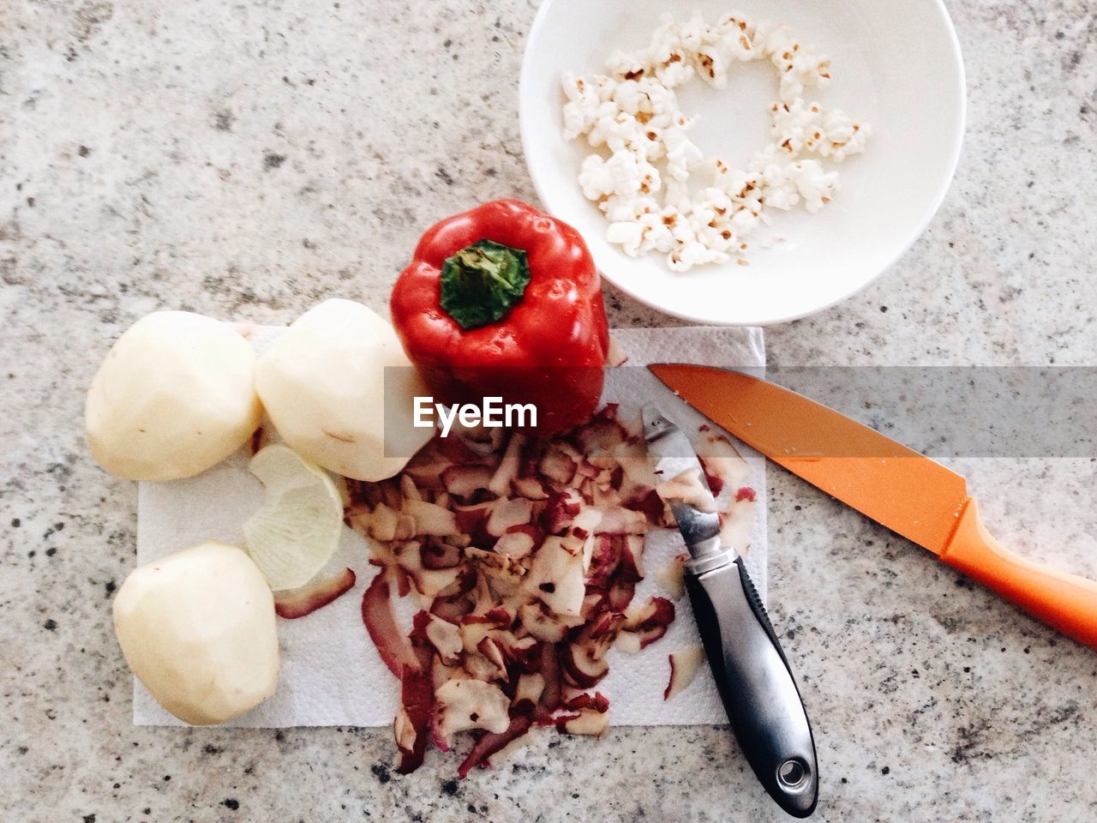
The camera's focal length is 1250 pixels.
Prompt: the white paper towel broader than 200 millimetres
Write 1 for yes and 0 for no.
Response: 1

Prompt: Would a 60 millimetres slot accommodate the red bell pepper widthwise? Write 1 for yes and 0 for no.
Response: 0

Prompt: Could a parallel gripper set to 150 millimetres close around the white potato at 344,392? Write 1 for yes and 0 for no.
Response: 1

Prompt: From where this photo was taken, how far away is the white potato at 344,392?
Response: Approx. 516 millimetres

